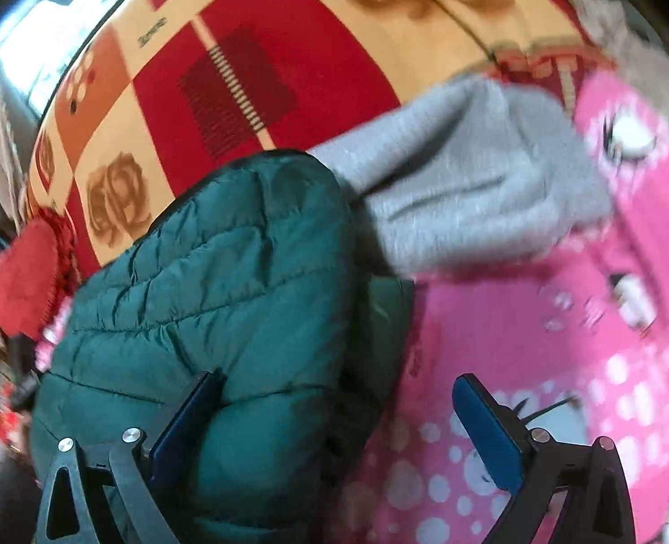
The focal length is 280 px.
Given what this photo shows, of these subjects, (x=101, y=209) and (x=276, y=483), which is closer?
(x=276, y=483)

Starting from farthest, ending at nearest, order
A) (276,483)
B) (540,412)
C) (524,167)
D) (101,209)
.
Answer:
(101,209)
(524,167)
(540,412)
(276,483)

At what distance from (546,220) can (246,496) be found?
0.609 ft

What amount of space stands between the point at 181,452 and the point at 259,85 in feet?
0.95

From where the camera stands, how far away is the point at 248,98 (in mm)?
228

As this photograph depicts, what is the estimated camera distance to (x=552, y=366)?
0.10 meters

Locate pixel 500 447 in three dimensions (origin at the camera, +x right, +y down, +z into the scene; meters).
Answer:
(0.051, 0.051, 0.060)

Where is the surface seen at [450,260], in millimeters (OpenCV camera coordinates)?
(65, -7, 147)

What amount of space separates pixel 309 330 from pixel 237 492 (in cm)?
6.3

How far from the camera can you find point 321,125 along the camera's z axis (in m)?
0.22

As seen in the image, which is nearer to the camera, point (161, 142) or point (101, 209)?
point (161, 142)

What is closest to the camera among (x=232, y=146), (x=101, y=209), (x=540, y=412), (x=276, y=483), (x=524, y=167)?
(x=276, y=483)

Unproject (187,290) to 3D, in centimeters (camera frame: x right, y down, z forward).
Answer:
(-7.2, 0.8, 12.2)

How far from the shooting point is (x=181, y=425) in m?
0.07

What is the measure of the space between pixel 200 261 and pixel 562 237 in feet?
0.64

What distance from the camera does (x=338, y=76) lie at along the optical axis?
7.93 inches

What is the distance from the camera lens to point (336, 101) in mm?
211

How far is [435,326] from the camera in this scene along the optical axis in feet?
0.46

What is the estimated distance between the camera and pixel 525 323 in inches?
4.70

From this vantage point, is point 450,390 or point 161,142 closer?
point 450,390

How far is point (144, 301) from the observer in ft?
0.42

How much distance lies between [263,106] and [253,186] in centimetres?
15.1

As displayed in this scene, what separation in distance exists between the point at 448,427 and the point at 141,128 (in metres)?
0.43
